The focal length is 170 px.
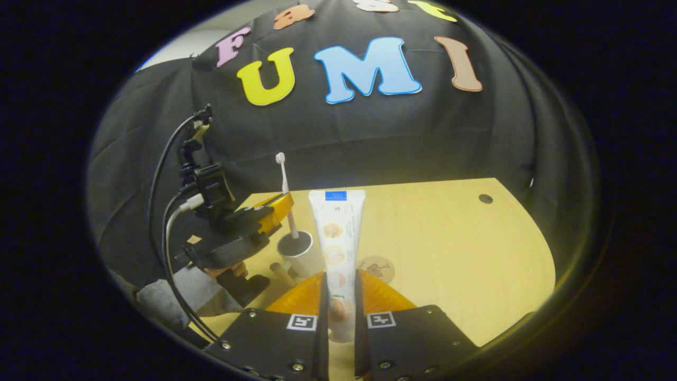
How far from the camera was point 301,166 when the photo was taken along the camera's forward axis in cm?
78.1

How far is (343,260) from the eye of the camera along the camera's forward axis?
0.391ft

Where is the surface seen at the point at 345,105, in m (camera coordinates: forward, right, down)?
(0.568, 0.024, -0.390)

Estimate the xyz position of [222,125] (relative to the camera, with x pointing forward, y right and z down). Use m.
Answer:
(0.712, -0.651, -0.443)

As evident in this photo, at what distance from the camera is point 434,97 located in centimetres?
42.7

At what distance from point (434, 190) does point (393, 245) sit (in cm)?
30.7

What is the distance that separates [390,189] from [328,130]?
363 mm

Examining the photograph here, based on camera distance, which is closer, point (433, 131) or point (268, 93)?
point (433, 131)

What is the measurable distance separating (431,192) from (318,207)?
1.719ft

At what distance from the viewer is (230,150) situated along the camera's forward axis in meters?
0.787

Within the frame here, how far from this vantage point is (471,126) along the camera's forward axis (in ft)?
1.430

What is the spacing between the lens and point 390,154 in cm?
61.7

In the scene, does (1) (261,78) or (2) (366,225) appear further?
(1) (261,78)

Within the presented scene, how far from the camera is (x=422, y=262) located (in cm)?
29.6

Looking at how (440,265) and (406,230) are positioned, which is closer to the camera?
(440,265)

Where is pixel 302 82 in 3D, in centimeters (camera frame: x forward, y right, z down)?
(55.7, -15.4, -54.2)

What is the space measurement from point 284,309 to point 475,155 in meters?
0.751

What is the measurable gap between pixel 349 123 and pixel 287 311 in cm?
66.4

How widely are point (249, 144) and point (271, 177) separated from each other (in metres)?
0.230

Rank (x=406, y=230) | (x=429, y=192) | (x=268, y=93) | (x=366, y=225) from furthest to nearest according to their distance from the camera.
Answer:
(x=268, y=93) > (x=429, y=192) > (x=366, y=225) > (x=406, y=230)

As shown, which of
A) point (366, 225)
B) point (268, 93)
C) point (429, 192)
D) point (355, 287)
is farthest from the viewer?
point (268, 93)

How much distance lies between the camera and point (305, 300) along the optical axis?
89mm

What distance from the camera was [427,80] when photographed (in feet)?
1.305
